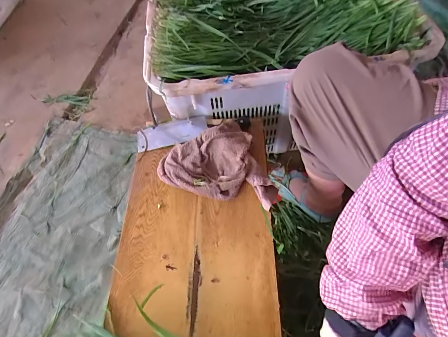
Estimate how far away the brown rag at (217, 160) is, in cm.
62.8
